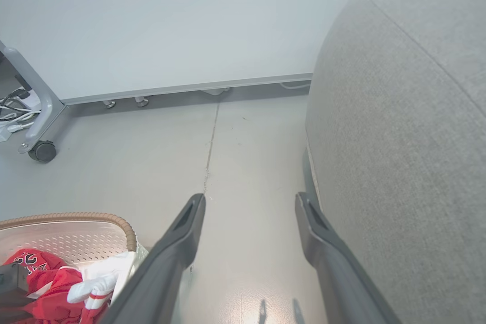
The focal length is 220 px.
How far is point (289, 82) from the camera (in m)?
0.719
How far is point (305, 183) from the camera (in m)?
0.477
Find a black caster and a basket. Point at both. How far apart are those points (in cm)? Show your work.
Black caster: pixel (42, 153), depth ≈ 59.7 cm
Basket: pixel (83, 236), depth ≈ 35.0 cm
Offset across the image ≈ 32.8 cm
Depth offset = 59.7 - 35.0 = 24.7 cm
Distance = √(offset across the image² + depth offset²) = √(32.8² + 24.7²) = 41.1 cm
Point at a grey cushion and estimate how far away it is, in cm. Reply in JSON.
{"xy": [421, 110], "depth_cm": 13.8}
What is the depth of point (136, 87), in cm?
64.3
